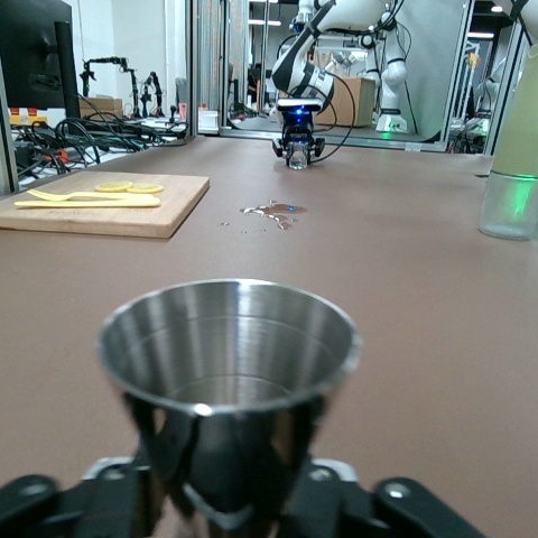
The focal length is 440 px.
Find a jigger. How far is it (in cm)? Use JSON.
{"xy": [225, 369], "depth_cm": 10.7}
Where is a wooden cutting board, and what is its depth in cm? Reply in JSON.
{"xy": [183, 191], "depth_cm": 66.9}
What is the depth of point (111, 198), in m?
0.57
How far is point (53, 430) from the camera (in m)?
0.21
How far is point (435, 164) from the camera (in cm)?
130.8
